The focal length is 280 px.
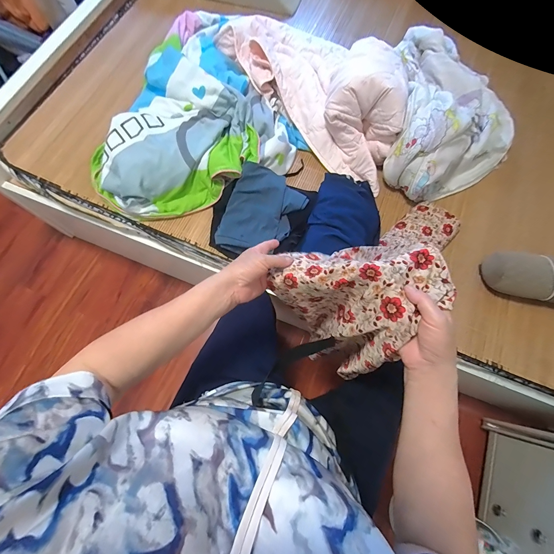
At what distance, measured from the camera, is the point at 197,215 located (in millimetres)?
802

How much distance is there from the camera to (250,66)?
0.830 metres

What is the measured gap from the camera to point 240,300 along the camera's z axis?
1.401 feet

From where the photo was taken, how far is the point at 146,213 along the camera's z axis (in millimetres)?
779

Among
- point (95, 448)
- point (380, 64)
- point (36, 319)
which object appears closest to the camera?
point (95, 448)

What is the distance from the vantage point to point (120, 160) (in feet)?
2.359

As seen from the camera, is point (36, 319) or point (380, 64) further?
point (36, 319)

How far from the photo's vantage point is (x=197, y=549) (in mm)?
209

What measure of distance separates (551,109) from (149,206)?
1355 millimetres

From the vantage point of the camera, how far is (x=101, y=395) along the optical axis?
310 mm

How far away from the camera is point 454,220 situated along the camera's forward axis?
2.546ft

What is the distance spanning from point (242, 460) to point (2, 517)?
0.182 m

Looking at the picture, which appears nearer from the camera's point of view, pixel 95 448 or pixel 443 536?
pixel 95 448

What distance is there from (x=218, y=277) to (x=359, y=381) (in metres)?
0.420

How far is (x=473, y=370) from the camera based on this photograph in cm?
73.4

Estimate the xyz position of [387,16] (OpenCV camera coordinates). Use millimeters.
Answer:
(433, -1020, 1101)

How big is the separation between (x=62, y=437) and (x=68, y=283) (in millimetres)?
1178

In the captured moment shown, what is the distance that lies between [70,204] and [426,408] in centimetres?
100.4

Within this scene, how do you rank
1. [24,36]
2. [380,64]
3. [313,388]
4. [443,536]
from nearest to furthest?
1. [443,536]
2. [313,388]
3. [380,64]
4. [24,36]

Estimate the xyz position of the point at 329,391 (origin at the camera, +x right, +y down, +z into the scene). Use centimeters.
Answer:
(11.3, 25.0, 61.1)

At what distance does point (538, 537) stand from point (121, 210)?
1.369m

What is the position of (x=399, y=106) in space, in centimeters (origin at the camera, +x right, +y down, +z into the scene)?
(30.7, -42.8, 70.3)

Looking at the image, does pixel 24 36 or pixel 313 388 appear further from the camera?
pixel 24 36
